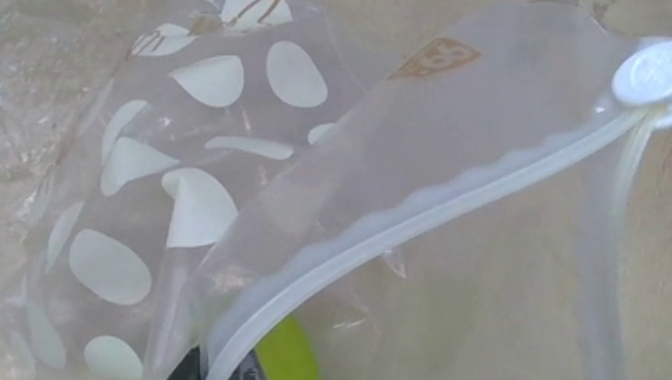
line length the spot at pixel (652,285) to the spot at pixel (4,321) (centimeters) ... 32.6
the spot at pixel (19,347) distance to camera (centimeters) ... 32.9
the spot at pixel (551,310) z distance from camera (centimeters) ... 37.4
